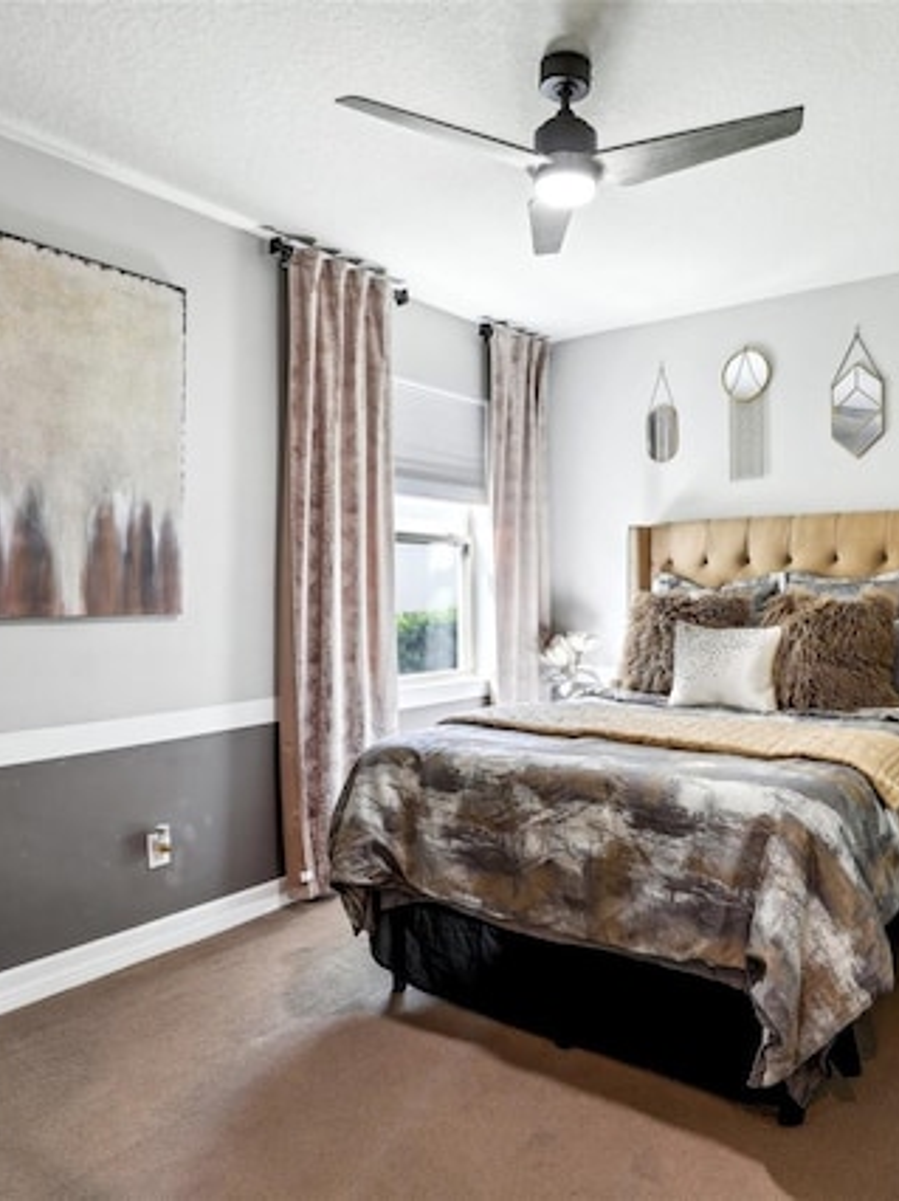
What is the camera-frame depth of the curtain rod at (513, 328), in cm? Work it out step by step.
Opposite edges: (479, 335), (548, 335)
Physical span across the line of sight ≈ 36.0 cm
Apparent span = 548 − 479 = 69 px
Focal length ≈ 860 px
Depth = focal length × physical span ÷ apparent span = 860 × 36.0 ÷ 69 = 448.7 cm
